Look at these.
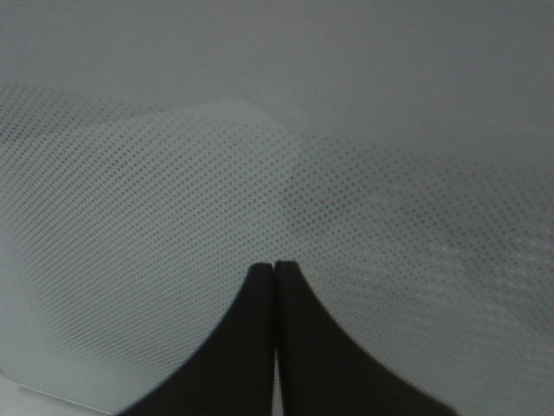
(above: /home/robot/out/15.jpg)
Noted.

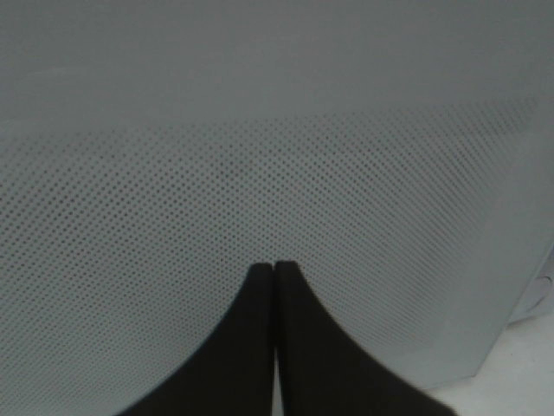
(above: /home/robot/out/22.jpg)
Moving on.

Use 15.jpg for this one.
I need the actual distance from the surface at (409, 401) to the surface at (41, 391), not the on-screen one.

It comes to 11.2 inches.

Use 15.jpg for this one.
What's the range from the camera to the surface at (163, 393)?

Depth: 2.5 inches.

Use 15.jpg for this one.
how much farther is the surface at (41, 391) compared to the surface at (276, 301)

Roughly 6.8 inches farther from the camera.

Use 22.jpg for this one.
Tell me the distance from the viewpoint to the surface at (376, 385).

Estimated at 2.5 inches.

